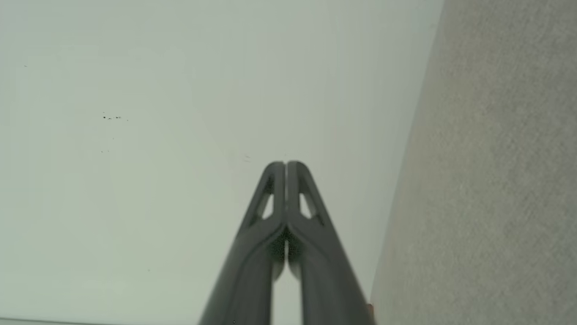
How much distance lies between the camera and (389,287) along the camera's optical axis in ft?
1.65

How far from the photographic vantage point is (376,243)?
0.85m

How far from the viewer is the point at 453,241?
302 millimetres

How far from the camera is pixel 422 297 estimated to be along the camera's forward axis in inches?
14.58

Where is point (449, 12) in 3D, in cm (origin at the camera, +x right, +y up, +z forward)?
(14.3, 13.4, 31.5)

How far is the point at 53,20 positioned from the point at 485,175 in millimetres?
656

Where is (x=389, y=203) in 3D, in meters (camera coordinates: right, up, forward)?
(0.214, -0.086, 0.770)

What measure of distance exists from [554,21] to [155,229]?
84.8 centimetres

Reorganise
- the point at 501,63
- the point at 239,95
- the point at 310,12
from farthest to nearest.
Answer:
the point at 239,95
the point at 310,12
the point at 501,63

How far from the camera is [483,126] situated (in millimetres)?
254

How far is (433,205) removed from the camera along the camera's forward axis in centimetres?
34.7

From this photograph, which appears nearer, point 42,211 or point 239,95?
point 239,95

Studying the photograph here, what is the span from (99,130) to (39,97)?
118 millimetres

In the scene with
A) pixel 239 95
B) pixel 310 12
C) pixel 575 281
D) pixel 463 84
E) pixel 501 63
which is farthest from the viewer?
pixel 239 95

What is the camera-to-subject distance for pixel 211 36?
57.2cm

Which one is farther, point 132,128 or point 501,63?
point 132,128

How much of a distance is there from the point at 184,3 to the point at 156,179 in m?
0.38

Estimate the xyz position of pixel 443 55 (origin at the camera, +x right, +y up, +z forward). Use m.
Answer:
(0.143, 0.099, 0.328)

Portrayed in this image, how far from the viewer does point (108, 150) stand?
28.32 inches

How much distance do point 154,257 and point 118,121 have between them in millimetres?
406

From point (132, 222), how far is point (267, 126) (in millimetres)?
429

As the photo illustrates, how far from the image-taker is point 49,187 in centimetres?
78.8

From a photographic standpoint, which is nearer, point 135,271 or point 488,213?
point 488,213
